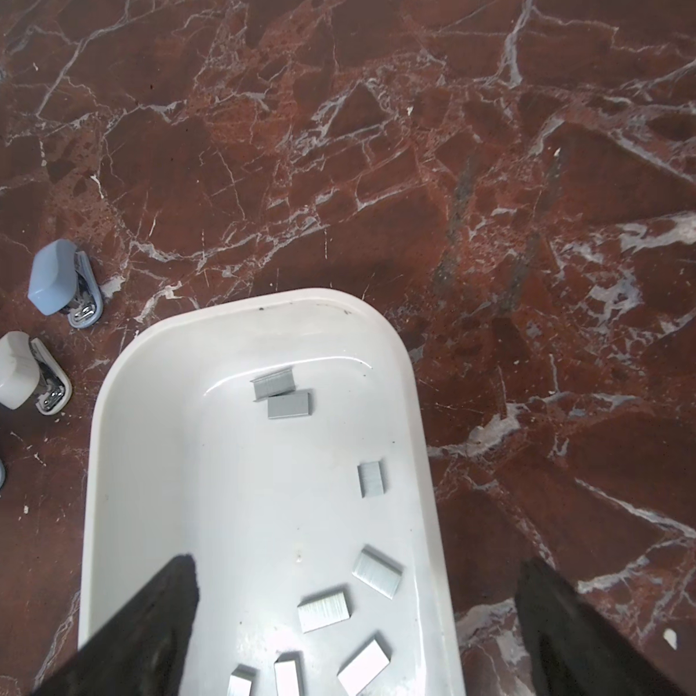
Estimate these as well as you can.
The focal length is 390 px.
Relative to the end effector, the white stapler falls on the left.
Relative to the end effector, the white tray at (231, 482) falls on the left.
Relative to the end effector, the staples falls on the left.
The staples have a depth from the camera of 24.3 cm.
The depth of the white stapler is 25.6 cm.
The approach-axis offset between the TCP and the white tray is 12.3 cm.
